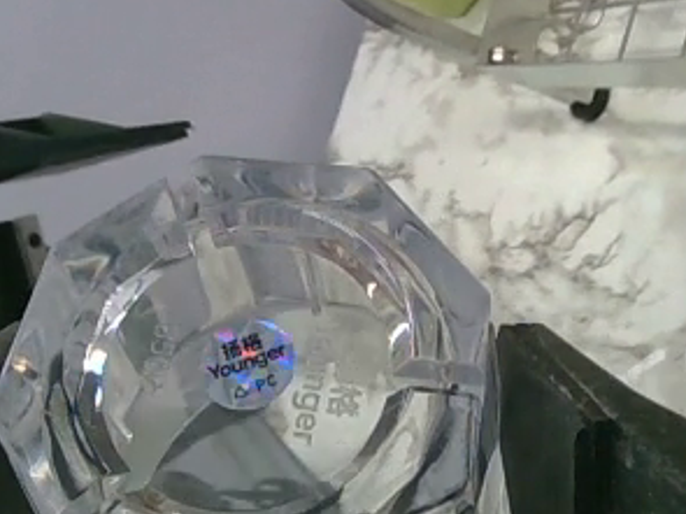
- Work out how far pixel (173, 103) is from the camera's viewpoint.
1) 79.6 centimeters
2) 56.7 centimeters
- 1) 79.6 centimeters
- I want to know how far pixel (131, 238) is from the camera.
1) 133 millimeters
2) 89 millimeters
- 1) 133 millimeters
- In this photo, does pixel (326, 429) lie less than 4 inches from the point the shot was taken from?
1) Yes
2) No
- 2) No
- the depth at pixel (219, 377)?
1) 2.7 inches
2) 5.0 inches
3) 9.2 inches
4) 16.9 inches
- 2) 5.0 inches
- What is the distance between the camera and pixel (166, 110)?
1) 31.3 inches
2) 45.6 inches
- 1) 31.3 inches
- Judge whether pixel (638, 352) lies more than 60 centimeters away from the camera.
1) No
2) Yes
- 1) No
